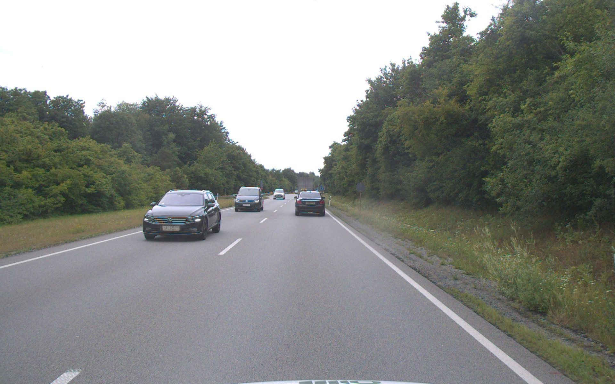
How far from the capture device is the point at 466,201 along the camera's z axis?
23.3 meters

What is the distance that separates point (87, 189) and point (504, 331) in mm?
37992

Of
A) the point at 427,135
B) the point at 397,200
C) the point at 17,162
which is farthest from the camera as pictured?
the point at 397,200

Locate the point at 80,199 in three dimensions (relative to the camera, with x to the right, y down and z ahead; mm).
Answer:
(-17486, 747, 38928)

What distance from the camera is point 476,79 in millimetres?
19289

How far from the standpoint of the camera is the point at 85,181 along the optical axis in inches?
1474

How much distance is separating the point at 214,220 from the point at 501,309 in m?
12.1

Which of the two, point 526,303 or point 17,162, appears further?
point 17,162

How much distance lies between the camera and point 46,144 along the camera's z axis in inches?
1525

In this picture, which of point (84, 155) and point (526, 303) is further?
point (84, 155)

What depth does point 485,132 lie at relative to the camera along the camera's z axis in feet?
67.0

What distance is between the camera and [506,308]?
23.0 feet

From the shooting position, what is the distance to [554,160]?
528 inches

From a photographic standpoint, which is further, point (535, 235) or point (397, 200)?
point (397, 200)

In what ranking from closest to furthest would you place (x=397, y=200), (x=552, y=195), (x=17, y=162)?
(x=552, y=195) < (x=17, y=162) < (x=397, y=200)

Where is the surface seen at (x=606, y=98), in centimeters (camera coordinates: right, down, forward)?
(583, -172, 1026)

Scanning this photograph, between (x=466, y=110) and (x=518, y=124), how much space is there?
4.95 m

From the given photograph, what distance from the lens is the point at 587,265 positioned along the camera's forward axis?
10.3 metres

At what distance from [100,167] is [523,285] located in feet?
148

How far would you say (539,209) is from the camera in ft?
45.9

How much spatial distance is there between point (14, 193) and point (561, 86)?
98.7 feet

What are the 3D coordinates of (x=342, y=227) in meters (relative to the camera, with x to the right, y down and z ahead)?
(1.28, 1.53, 21.81)

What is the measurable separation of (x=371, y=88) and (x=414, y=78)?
58.1 ft
